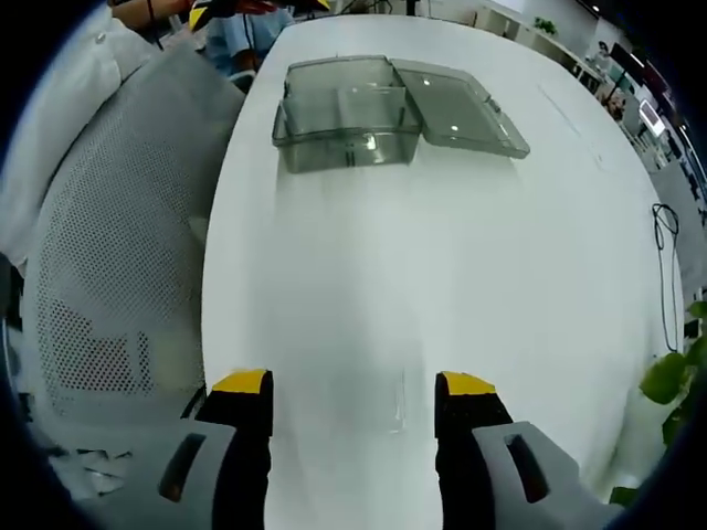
Prompt: is the surface at (243, 163) closer than 40 cm to the camera
Format: JSON
Response: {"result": true}

Prompt: What depth would a depth sensor at the camera report for the surface at (313, 447), in centimetres? Format: JSON
Response: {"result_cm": 13}

Prompt: Of the two, the surface at (450, 326) and the surface at (477, 191), which one is farther back? Format: JSON
Response: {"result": "surface at (477, 191)"}

Prompt: If you measured straight from the surface at (255, 193) to the surface at (428, 286) with a ruler, what would you get, in centimetres? Format: JSON
Response: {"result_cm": 16}

Prompt: is the surface at (428, 286) more distant from the lens than the surface at (255, 193)
Format: JSON
Response: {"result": false}

Prompt: Find the depth of the surface at (266, 366). Use centimetres. Format: JSON
Response: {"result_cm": 15}

